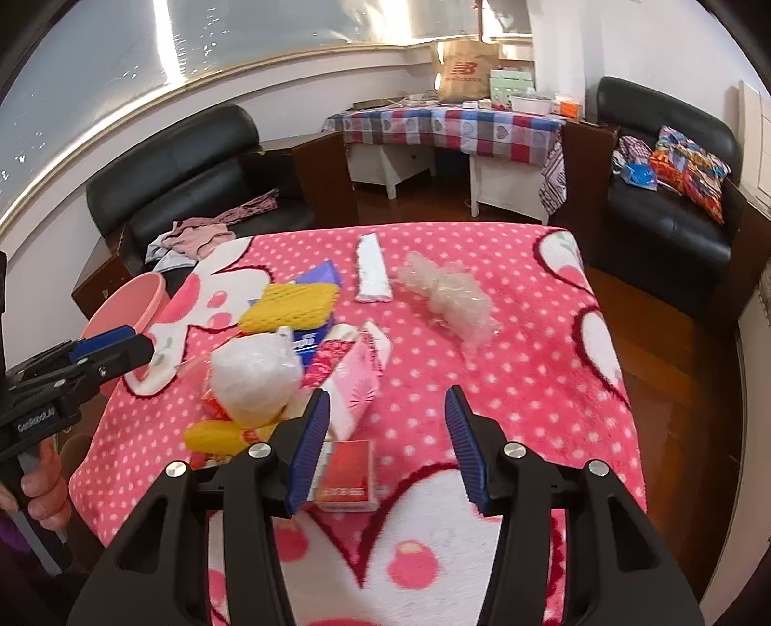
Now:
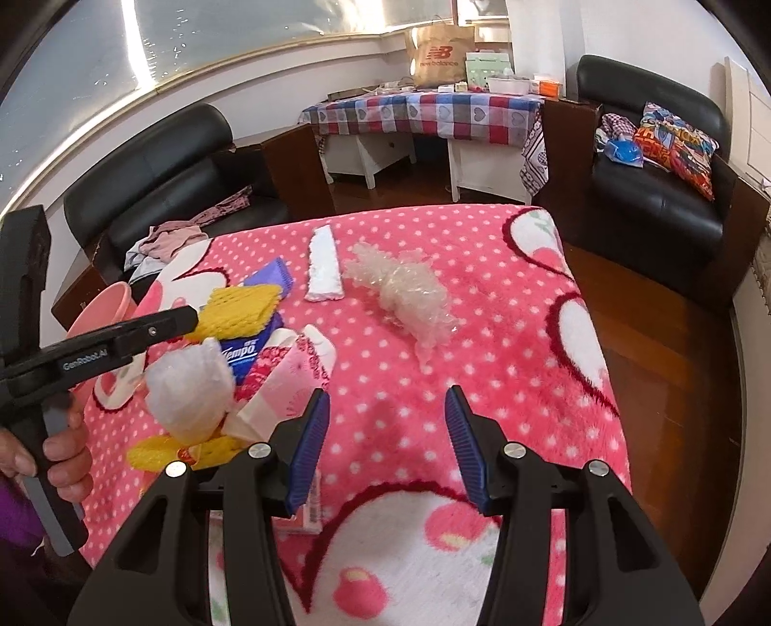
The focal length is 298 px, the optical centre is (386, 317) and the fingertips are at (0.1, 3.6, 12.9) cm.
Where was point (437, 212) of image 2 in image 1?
[474, 228]
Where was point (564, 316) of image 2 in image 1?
[586, 325]
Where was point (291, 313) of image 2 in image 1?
[341, 312]
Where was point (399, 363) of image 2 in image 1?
[446, 360]
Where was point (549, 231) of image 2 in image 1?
[572, 251]
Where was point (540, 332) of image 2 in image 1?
[566, 338]
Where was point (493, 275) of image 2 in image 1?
[525, 288]
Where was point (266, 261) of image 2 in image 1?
[312, 262]
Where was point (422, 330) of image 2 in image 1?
[469, 332]
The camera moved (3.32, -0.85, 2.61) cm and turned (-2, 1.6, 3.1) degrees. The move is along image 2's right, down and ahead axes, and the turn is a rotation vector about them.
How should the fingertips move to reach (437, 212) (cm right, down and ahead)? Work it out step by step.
In image 1: (474, 228)
Lens distortion: too large to triangulate
Estimated depth ~ 29.7 cm
Right of the camera ~ 5.3 cm
Down from the camera ~ -11.1 cm
From the fingertips = (right, down, depth) - fingertips = (5.3, -11.1, 29.7) - (0.1, 3.6, 12.9) = (5.2, -14.7, 16.8) cm
Would closing now pinch that exact spot? no
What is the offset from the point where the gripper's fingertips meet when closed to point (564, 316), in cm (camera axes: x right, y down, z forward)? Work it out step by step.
In image 1: (586, 325)
Lens distortion: noticeable, but triangulation still works here
With the camera's turn undone = (586, 325) rotated by (2, -1.6, -3.1) degrees = (574, 304)
Shift in y = 304 - 316 = -12 px
Pixels from centre = 304 - 317 = -13 px
Depth = (focal length * move down - pixels from centre * move ahead) / shift = (298 * (-0.85) - (-13) * 2.61) / (-12) = (-253.3 - (-33.93)) / (-12) = -219.37 / (-12) = 18.3 cm
Right of the camera ~ 12.6 cm
Down from the camera ~ -0.1 cm
From the fingertips = (right, down, depth) - fingertips = (12.6, -0.1, 18.3) - (0.1, 3.6, 12.9) = (12.5, -3.7, 5.4) cm
Would closing now pinch that exact spot? no
